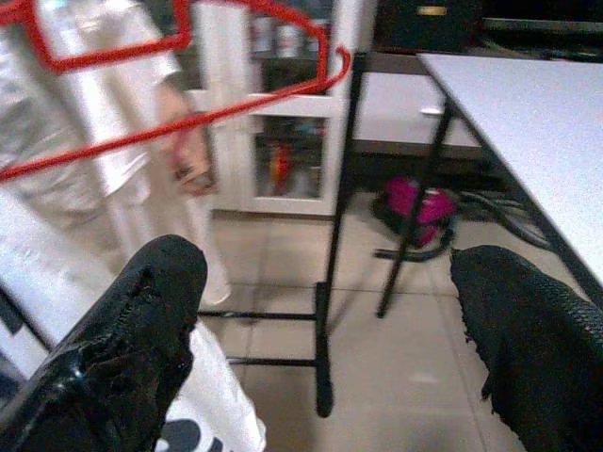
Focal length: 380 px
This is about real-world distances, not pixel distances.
As the crow flies, the point at <241, 350> to the point at <302, 47> is 83.7 cm.
The point at <466, 258> has a depth from the camera of 10.6 cm.
From where the picture was taken, the point at <241, 350> is about 97.6 cm away.
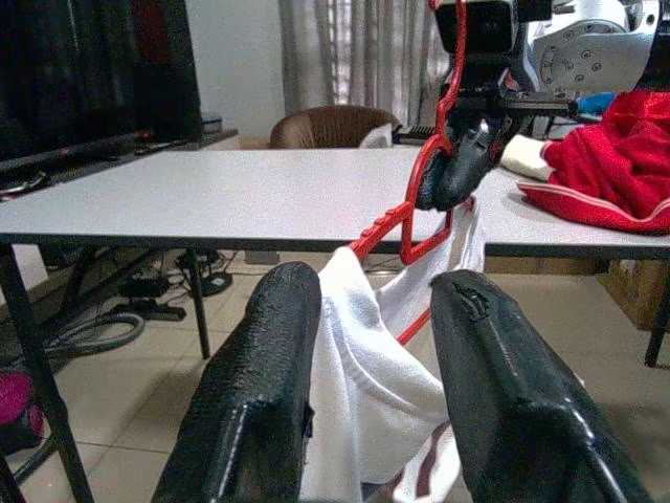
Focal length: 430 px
As the crow flies, the point at <526, 243> to the point at <52, 484> is 115.3 cm.
The point at <456, 145> has a depth from the camera of 24.2 cm.
From where the picture was taken, the point at <513, 92> is about 25.5 cm away.
